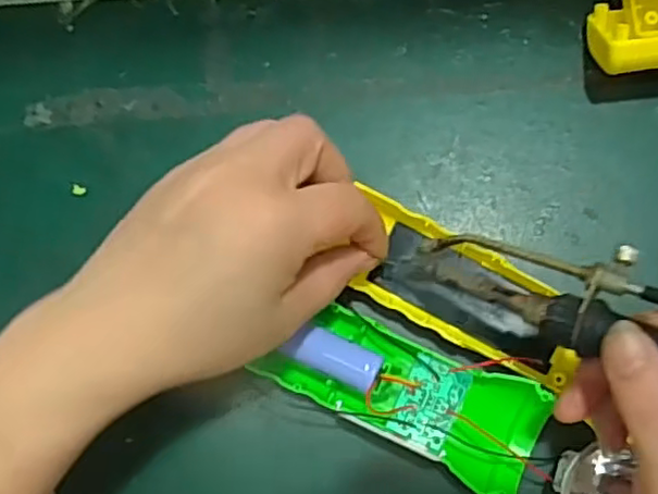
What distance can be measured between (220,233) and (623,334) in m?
0.139

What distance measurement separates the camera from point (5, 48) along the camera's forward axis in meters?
0.366

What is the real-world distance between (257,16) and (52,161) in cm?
11.6

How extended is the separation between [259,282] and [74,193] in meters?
0.141

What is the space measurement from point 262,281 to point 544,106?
0.562ft

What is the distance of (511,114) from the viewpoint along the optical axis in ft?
1.089

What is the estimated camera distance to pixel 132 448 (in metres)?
0.324

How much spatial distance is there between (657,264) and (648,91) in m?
0.085

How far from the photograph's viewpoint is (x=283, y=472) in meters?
0.310

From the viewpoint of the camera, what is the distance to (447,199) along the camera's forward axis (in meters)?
0.328

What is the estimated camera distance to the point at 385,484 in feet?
1.008

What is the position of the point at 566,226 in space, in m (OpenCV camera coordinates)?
(0.113, -0.009, 0.318)

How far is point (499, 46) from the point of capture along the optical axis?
33.9 centimetres

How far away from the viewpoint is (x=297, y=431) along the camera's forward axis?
31.3 cm

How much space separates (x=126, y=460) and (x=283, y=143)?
0.163 metres

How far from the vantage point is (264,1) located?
35.6 cm

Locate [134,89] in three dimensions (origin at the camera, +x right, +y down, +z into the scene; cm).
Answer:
(-8.6, -7.0, 35.6)

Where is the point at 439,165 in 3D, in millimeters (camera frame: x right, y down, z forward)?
(55, -37, 333)
